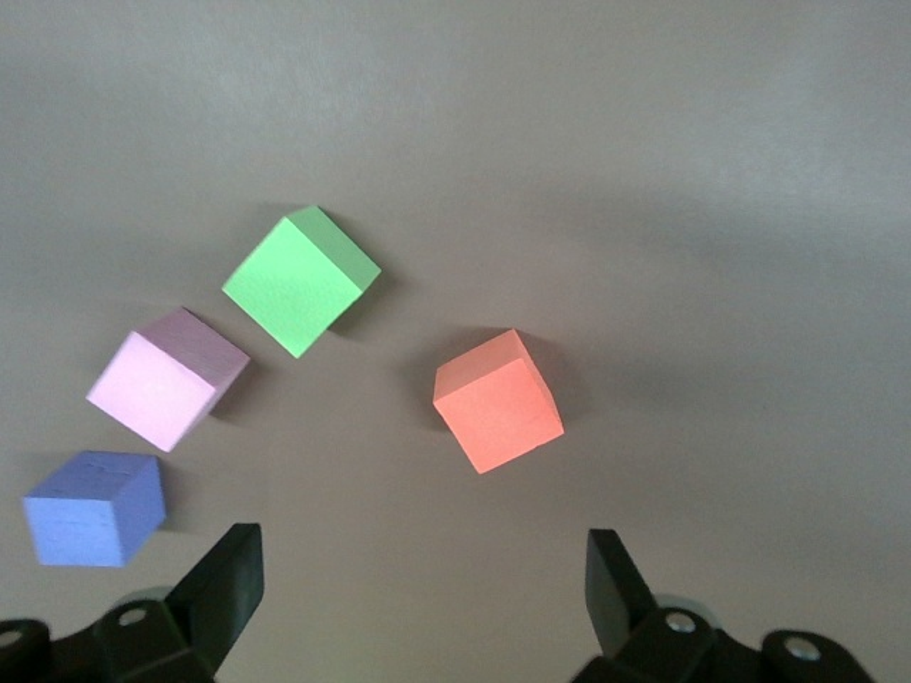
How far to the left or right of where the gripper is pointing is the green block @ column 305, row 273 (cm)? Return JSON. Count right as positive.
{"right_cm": -7.9}

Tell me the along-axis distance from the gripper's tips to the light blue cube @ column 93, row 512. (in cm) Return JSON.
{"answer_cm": 21.4}

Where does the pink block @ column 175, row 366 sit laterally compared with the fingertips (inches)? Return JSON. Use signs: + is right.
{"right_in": -6.6}

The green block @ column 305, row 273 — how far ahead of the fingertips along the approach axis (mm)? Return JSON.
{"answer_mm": 162}

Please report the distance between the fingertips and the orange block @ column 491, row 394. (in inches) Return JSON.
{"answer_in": 7.2}

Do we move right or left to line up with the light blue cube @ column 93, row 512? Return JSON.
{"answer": "left"}

